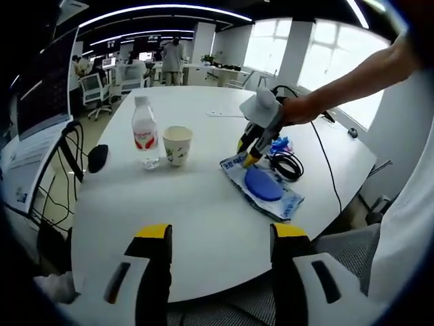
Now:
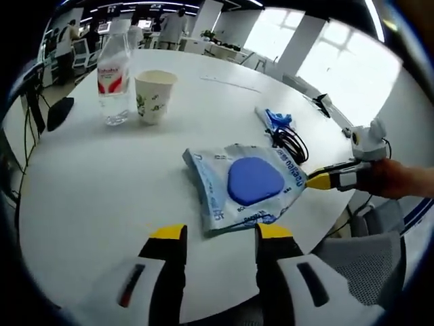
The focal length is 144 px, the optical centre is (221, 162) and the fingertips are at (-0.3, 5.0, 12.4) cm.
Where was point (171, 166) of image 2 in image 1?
[198, 196]
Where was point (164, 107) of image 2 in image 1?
[187, 154]
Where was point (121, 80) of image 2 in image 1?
[153, 140]
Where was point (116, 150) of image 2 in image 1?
[157, 187]
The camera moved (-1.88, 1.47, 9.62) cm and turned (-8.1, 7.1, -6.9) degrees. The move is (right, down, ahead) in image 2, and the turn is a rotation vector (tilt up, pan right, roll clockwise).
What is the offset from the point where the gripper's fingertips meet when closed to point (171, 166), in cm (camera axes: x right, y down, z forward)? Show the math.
In image 1: (198, 196)
Lens distortion: small
Without the rotation = (198, 196) rotated by (8.1, -7.1, 6.9) degrees = (177, 172)
Disparity in x = 177 - 171 = 6 px, too small to triangulate
Depth: about 19.1 cm
Right of the camera: about -6.9 cm
Down from the camera: about 0.5 cm
Offset = (right, down, depth) - fingertips = (-6.9, 0.5, 19.1) - (-0.3, 5.0, 12.4) = (-6.6, -4.5, 6.7) cm
Between the fingers? no
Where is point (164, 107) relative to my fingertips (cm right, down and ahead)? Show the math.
In image 1: (187, 154)
Lens distortion: too large to triangulate
Depth: about 21.3 cm
Right of the camera: about -9.5 cm
Down from the camera: about -9.1 cm
Offset = (right, down, depth) - fingertips = (-9.5, -9.1, 21.3) - (-0.3, 5.0, 12.4) = (-9.2, -14.1, 8.9) cm
Between the fingers? no
